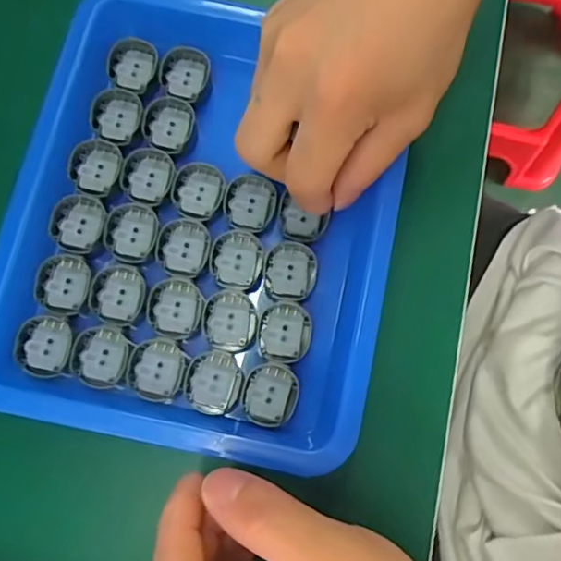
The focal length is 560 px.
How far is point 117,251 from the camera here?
275 mm

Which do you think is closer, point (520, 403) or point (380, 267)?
point (380, 267)

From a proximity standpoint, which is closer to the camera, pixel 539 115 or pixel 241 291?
pixel 241 291

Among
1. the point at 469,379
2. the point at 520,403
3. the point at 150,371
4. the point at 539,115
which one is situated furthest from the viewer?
the point at 539,115

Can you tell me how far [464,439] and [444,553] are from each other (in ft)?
0.275

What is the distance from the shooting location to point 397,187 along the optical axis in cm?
26.5

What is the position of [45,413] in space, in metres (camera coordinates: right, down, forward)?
(-0.101, 0.057, 0.242)

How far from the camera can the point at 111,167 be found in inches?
11.23

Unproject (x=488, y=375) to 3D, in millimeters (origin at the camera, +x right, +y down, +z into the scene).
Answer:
(141, 65, 377)

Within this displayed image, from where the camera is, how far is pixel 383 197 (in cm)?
26.7

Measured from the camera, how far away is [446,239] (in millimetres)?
309

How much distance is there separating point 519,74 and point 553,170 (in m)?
0.206

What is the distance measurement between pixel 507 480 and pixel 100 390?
25.1cm

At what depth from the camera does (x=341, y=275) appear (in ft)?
0.886

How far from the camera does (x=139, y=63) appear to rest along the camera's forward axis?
0.301 metres

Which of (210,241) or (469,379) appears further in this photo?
(469,379)

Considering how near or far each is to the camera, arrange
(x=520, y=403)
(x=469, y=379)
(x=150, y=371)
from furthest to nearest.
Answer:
(x=469, y=379) > (x=520, y=403) > (x=150, y=371)

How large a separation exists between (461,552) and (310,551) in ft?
0.797

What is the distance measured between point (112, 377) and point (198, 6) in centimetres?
19.3

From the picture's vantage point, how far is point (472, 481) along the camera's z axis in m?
0.368

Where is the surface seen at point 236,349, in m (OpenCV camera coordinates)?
(-0.021, 0.033, 0.264)

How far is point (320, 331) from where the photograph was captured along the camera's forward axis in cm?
26.6

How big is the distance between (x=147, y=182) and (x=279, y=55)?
101 mm
